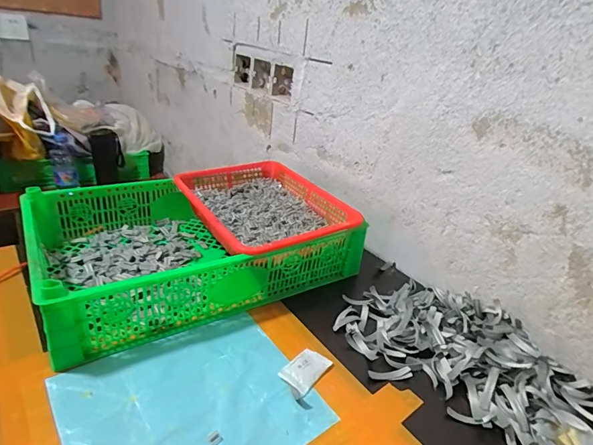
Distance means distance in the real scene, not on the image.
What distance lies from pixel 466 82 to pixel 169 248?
520mm

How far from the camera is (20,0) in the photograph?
1.43 meters

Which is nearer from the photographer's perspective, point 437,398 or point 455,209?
point 437,398

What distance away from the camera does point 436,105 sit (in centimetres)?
60.1

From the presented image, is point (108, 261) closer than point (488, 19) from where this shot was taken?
No

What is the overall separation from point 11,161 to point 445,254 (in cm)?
135.4

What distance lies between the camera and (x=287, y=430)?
40.6 cm

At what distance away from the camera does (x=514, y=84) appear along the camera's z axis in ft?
1.67

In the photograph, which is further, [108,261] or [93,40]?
[93,40]

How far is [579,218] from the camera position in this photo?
0.48 m

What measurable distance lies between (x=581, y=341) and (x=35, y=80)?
4.860 feet

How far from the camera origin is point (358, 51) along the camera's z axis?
0.69 metres

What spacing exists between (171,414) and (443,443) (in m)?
0.30

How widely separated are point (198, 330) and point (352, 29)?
574 mm

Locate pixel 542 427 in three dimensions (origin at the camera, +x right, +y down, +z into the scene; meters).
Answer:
(0.271, 0.226, 0.426)

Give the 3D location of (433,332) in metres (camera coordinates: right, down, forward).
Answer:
(0.190, 0.152, 0.538)

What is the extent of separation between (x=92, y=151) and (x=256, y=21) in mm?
736

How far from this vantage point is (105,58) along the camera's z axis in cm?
158.4

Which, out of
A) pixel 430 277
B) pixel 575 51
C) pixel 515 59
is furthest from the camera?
pixel 430 277

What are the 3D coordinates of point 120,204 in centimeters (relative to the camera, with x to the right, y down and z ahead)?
(-30.1, -3.2, 66.3)

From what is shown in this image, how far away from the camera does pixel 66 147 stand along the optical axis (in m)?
1.25

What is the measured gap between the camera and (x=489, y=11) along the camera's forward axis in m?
0.52

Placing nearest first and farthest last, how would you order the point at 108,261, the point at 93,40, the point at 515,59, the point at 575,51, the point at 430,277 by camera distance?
the point at 575,51 < the point at 515,59 < the point at 108,261 < the point at 430,277 < the point at 93,40
